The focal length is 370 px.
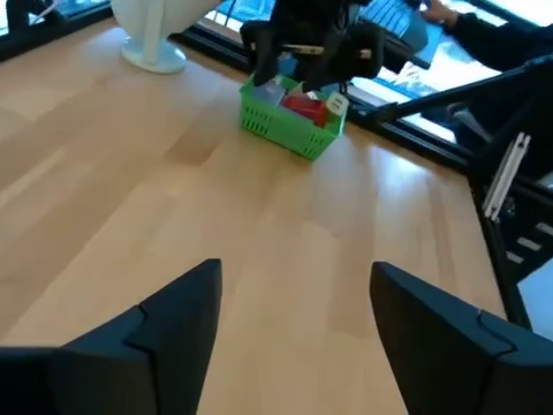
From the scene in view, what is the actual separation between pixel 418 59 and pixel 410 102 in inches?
12.19

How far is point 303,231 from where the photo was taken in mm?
447

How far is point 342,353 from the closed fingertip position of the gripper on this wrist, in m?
0.271

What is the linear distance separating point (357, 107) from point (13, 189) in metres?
0.561

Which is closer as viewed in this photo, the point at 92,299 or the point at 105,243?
the point at 92,299

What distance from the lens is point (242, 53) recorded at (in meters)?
0.703

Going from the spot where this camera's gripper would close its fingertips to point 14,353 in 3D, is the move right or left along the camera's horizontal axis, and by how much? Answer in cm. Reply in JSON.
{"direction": "left", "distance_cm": 3.0}

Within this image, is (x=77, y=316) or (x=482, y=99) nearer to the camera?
(x=77, y=316)

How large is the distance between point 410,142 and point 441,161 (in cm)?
7.2

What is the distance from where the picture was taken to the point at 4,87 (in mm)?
428

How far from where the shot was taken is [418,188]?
62.3 centimetres

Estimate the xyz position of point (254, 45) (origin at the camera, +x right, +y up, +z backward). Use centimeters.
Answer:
(-3.1, 22.0, -50.7)

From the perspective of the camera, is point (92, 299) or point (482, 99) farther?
point (482, 99)

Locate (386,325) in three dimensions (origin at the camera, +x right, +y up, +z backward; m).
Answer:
(0.028, -0.030, -0.095)

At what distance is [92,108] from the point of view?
460mm

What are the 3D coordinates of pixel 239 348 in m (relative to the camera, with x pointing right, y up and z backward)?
(-0.032, -0.120, -0.314)

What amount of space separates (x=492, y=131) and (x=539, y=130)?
9.1 cm

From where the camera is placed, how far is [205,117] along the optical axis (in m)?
0.540

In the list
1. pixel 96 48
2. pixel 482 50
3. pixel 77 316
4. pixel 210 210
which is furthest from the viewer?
pixel 482 50

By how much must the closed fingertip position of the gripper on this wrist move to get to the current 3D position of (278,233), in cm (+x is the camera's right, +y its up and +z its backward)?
(-0.4, -1.0, -31.8)

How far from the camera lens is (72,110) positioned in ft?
1.460

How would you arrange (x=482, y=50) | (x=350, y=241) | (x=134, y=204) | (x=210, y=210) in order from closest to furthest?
(x=134, y=204) → (x=210, y=210) → (x=350, y=241) → (x=482, y=50)

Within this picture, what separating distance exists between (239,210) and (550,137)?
571 millimetres

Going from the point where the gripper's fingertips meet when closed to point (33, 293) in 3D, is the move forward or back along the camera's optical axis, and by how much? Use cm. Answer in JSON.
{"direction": "forward", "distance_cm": 17.2}

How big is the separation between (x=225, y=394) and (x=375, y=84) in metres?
0.693

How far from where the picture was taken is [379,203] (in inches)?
21.55

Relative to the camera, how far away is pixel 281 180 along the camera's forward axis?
0.499 meters
